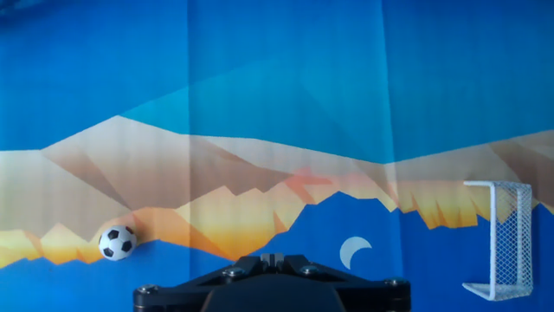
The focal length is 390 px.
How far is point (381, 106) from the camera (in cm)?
44.5
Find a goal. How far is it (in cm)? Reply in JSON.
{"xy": [511, 282], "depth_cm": 42.9}
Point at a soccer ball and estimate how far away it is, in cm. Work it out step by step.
Position in the image: (118, 238)
Edges: (117, 225), (117, 260)
Size in the image = 260 − 225 = 35 px
True size ≈ 3.4 cm
Distance = focal length × true size / size in the image = 390 × 3.4 / 35 = 37.9 cm
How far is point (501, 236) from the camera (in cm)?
43.4
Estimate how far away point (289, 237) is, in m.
0.429
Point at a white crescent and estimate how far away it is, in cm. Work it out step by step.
Position in the image: (357, 243)
Edges: (341, 261), (363, 238)
Size in the image = √((363 − 341)² + (261 − 238)²) = 32 px
True size ≈ 3.5 cm
Distance = focal length × true size / size in the image = 390 × 3.5 / 32 = 42.7 cm
